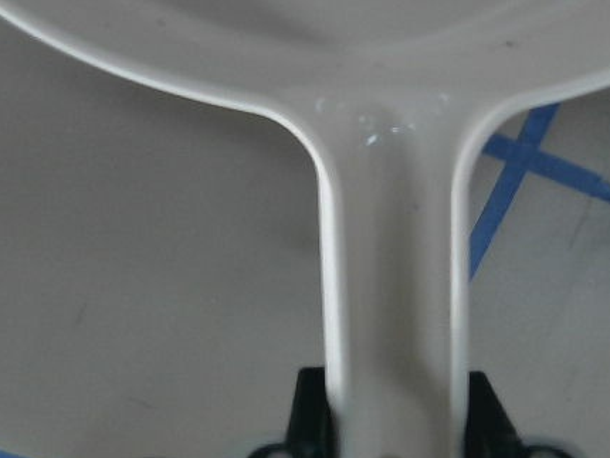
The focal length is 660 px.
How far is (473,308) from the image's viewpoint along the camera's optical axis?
11.64 inches

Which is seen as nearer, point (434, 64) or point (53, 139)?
point (434, 64)

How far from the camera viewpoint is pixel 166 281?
0.947 ft

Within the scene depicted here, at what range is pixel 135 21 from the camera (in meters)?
0.172

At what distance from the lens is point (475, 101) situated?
0.471 feet

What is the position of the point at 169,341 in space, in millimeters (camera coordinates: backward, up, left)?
(-297, -51, 61)

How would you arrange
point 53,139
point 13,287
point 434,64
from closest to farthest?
1. point 434,64
2. point 53,139
3. point 13,287

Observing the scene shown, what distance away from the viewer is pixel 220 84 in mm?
148

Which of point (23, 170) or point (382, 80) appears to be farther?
point (23, 170)

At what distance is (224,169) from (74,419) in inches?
5.74

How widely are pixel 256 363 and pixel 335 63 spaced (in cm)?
16.6

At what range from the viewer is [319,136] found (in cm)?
14.4

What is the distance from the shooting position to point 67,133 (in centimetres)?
27.3

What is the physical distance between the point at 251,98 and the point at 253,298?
156mm

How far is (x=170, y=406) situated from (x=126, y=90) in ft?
0.474

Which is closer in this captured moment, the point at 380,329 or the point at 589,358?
the point at 380,329

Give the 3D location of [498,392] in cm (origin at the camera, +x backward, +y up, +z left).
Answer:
(-30.8, -7.9, -9.3)

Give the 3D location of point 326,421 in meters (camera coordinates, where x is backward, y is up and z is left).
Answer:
(-0.135, -0.040, -0.005)

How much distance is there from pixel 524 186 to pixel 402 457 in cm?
17.4

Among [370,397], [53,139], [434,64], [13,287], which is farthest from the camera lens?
[13,287]

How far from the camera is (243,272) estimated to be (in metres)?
0.287

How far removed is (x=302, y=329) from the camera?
0.968 feet

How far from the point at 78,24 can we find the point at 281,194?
0.133 metres
